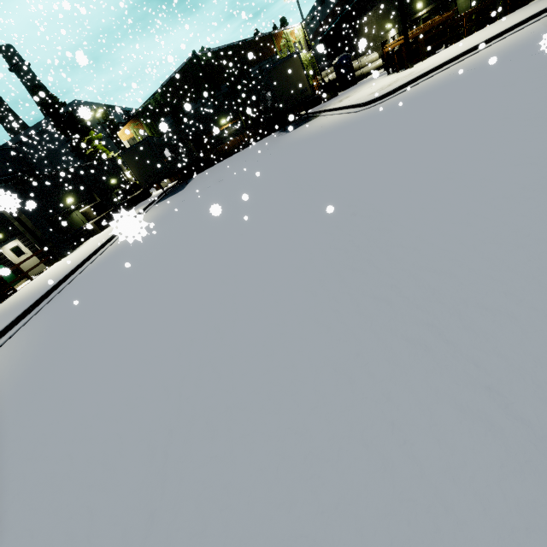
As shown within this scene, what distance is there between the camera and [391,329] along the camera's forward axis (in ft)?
7.99

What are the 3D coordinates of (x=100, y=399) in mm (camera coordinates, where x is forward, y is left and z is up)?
(3568, 2258, -1645)

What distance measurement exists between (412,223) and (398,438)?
2.75m

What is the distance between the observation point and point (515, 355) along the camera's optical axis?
6.01ft

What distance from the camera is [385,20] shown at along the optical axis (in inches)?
1078

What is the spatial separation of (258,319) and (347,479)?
78.2 inches

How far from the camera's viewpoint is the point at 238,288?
14.3ft

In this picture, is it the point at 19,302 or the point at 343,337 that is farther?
the point at 19,302

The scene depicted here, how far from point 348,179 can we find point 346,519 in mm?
5939

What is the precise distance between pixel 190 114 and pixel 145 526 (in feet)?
125

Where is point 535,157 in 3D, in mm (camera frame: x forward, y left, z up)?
(3584, -3433, 1518)

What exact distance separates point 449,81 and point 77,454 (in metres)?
13.9

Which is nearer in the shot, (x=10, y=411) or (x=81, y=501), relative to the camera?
(x=81, y=501)

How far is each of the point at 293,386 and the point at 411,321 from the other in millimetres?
1186

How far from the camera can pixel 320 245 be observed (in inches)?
167

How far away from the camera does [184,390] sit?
301 cm

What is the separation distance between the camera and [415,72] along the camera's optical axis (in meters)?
13.8

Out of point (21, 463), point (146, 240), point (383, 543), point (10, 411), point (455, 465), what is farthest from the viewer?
point (146, 240)

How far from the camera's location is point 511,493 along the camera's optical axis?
1351 millimetres

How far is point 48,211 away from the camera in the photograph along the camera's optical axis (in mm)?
18312

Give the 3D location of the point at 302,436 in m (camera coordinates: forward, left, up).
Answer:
(2.03, -0.22, -1.21)

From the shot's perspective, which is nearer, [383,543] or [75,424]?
[383,543]

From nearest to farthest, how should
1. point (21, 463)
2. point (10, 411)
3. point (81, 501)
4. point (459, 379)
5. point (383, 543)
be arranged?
point (383, 543) → point (459, 379) → point (81, 501) → point (21, 463) → point (10, 411)
